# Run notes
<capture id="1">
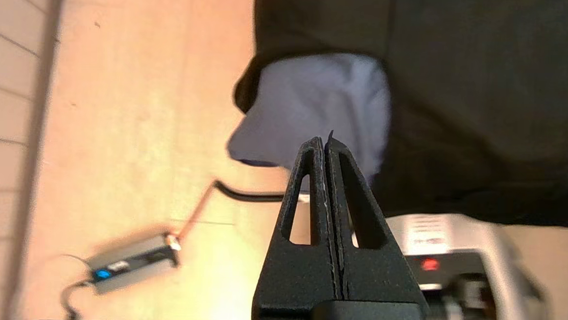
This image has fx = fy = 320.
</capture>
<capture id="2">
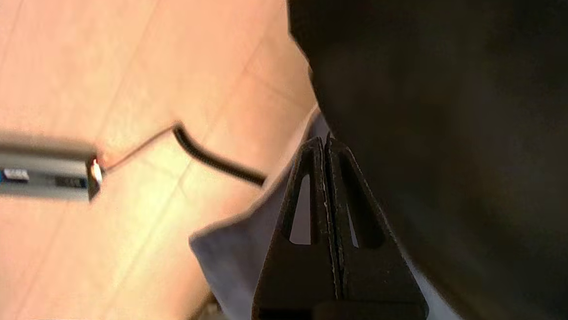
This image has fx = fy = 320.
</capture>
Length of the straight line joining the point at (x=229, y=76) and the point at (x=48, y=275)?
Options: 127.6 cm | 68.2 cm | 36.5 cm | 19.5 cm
68.2 cm
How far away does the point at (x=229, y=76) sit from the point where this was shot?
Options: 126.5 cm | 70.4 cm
70.4 cm
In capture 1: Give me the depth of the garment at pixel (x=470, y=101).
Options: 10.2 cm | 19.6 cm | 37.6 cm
37.6 cm
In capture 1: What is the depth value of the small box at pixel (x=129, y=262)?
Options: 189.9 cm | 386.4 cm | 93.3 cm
93.3 cm
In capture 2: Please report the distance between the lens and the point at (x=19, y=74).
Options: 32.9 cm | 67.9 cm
67.9 cm
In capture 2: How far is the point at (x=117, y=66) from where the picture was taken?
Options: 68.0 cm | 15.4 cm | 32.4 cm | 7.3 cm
68.0 cm
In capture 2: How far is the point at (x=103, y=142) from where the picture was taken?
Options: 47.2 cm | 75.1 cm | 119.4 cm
75.1 cm
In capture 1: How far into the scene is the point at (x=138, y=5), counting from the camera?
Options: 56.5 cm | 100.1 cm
100.1 cm
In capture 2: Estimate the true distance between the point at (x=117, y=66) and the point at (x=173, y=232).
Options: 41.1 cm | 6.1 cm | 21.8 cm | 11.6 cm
41.1 cm
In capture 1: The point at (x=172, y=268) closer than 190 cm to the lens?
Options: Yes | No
Yes
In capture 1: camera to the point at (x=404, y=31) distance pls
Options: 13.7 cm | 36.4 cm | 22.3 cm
36.4 cm
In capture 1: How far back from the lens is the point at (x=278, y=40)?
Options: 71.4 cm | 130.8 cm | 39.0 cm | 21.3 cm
39.0 cm
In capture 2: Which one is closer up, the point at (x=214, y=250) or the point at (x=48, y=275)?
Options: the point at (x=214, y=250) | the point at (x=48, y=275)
the point at (x=214, y=250)
